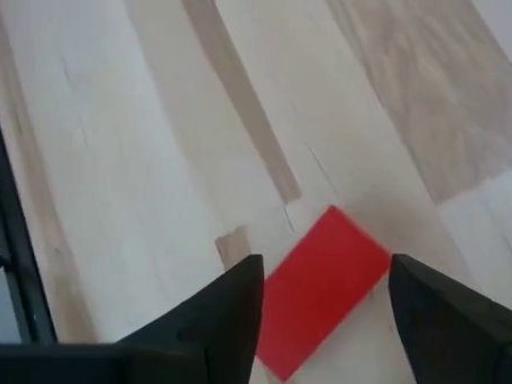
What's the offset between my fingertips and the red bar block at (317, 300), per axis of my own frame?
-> left 3 mm, down 13 mm and forward 4 mm
